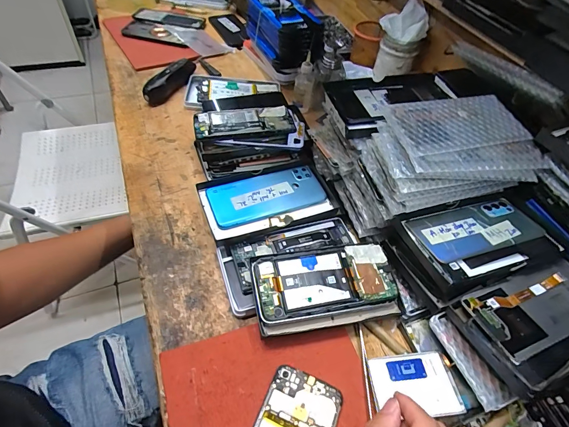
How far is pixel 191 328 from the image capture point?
0.37 m

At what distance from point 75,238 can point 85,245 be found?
1.7 centimetres

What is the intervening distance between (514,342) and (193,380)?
0.31 m

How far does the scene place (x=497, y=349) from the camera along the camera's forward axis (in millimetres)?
304

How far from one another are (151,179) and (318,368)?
1.142 ft

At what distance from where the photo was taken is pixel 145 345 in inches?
15.80

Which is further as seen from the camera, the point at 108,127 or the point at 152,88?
the point at 108,127

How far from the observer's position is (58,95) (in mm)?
1513

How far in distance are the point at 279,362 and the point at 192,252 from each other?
0.581ft

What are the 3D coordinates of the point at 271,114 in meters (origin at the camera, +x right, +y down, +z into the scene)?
(-0.021, -0.161, 0.546)

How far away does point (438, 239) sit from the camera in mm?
378

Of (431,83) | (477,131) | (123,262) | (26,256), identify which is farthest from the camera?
(123,262)

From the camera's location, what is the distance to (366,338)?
384 millimetres

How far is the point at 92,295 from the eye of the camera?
104.3 cm

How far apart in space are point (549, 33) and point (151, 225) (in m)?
0.53

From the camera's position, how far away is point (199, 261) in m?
0.42

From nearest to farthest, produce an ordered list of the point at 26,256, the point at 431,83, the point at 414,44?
the point at 26,256 → the point at 431,83 → the point at 414,44

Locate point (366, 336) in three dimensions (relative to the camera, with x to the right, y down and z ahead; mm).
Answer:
(96, 144, 385)

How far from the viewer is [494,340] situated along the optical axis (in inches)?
12.18

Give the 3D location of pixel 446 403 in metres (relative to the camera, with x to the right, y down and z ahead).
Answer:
(0.159, 0.186, 0.321)

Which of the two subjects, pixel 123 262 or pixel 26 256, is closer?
pixel 26 256

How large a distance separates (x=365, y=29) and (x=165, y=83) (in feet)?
1.37

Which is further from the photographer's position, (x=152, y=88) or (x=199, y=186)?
(x=152, y=88)
